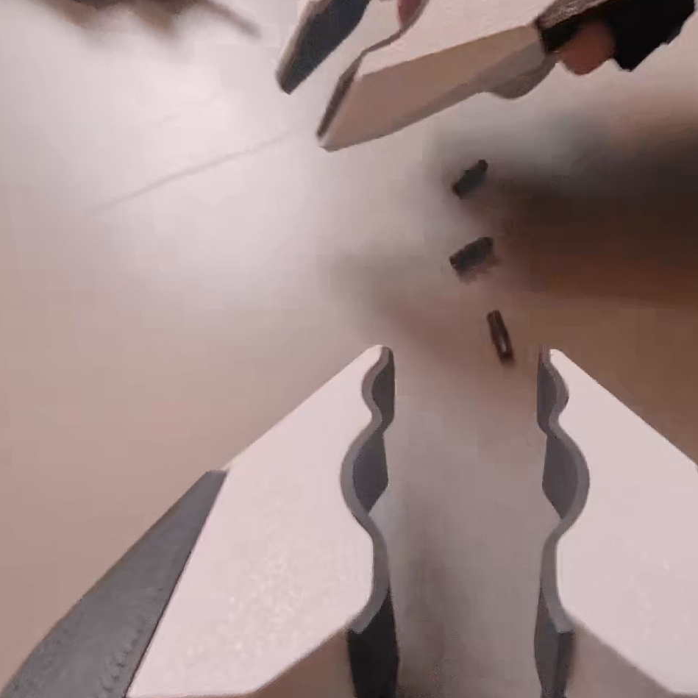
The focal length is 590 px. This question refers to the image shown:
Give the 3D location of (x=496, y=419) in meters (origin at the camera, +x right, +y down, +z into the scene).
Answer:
(0.048, 0.023, 0.180)

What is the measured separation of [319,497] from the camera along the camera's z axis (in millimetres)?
90

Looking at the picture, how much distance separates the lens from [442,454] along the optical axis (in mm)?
176

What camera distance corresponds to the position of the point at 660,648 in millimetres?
59

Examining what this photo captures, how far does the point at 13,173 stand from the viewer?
0.220 meters

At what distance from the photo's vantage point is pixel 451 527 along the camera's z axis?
16.6cm

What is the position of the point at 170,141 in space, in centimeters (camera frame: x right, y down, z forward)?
(-5.6, -6.8, 22.7)

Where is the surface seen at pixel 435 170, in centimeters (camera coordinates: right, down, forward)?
(3.4, -6.4, 22.3)

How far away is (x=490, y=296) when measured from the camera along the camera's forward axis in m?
0.200

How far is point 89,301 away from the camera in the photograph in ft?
0.657

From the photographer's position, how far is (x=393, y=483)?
0.566ft

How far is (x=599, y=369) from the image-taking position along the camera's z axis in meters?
0.187
